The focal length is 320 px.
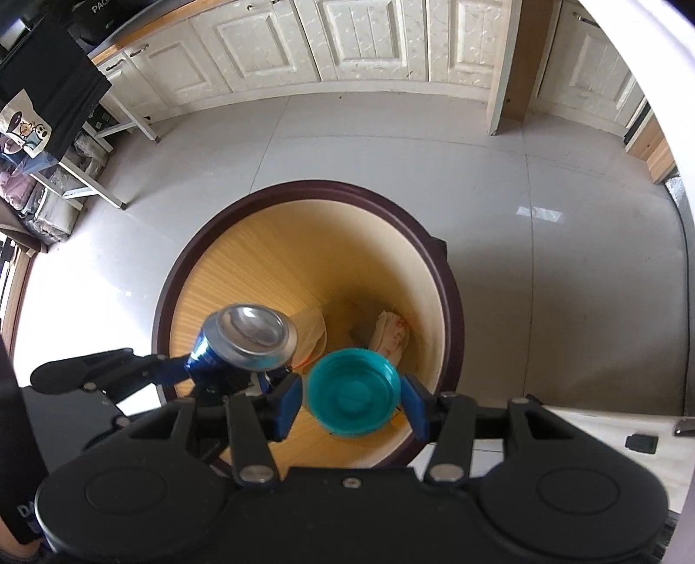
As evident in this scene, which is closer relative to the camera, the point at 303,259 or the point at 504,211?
the point at 303,259

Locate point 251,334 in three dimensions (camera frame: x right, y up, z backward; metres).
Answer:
(-0.066, -0.021, -0.198)

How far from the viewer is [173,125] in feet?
3.492

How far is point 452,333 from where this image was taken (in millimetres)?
197

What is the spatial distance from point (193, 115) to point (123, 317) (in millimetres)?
845

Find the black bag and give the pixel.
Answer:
(102, 6)

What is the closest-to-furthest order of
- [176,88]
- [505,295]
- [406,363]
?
[406,363], [505,295], [176,88]

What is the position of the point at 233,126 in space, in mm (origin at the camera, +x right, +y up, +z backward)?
(-437, 626, -974)

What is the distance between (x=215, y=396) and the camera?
17.6 cm

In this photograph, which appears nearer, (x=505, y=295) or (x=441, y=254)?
(x=441, y=254)

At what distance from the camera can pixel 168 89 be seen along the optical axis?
0.903m

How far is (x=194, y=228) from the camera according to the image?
88.5 centimetres

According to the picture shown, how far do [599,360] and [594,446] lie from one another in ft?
2.513

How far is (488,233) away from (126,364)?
2.481 feet

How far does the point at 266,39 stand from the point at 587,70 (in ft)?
3.066

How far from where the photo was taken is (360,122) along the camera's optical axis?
874 mm

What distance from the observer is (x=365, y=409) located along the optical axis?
0.439 feet

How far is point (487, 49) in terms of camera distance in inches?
24.61
